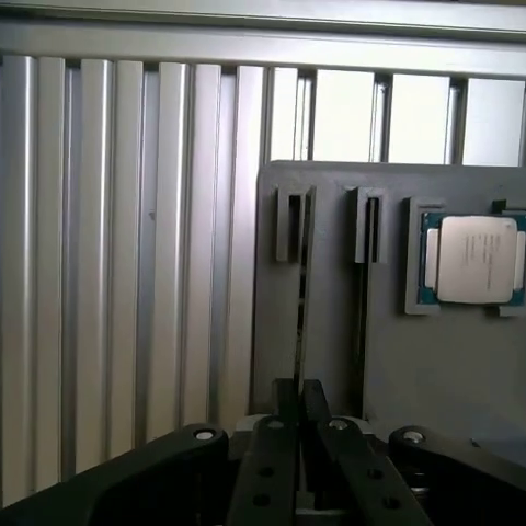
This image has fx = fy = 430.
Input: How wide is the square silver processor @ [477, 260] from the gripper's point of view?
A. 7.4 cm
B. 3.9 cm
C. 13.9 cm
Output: B. 3.9 cm
